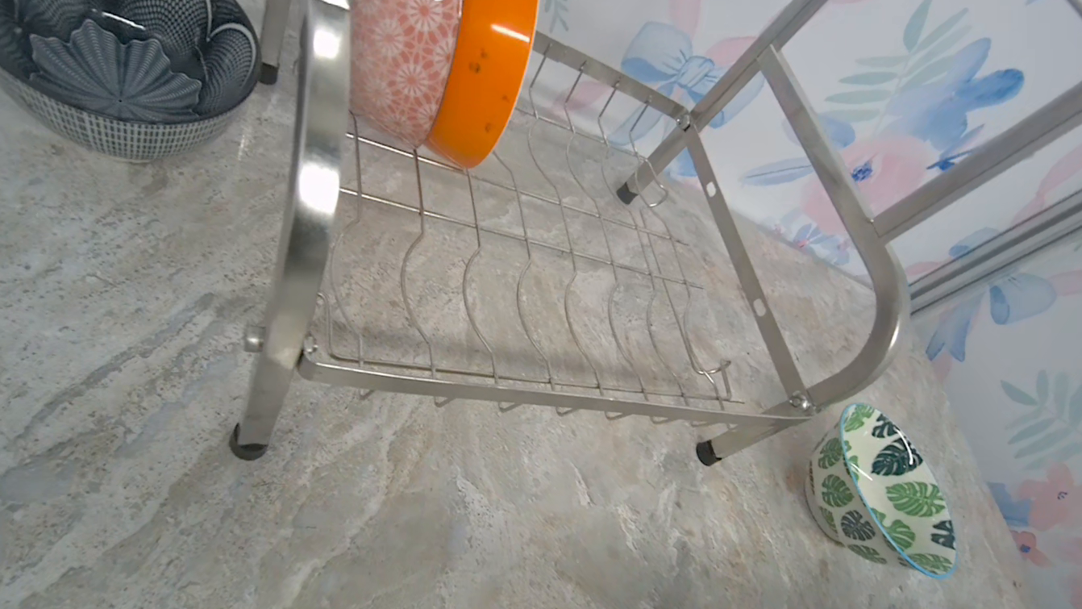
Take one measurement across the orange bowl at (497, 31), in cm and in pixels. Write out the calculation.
Physical span ≈ 3.2 cm
Opposite edges: (460, 27), (532, 40)
Apparent span = √((532 − 460)² + (40 − 27)²) = 73 px
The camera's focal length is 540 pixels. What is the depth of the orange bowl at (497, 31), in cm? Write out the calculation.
Depth = focal length × physical span / apparent span = 540 × 3.2 / 73 = 23.7 cm
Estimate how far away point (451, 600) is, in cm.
25.6
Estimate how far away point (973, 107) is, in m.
0.55
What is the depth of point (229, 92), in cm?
27.0
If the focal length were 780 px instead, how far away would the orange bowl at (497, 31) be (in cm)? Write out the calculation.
Depth = focal length × physical span / apparent span = 780 × 3.2 / 73 = 34.2 cm
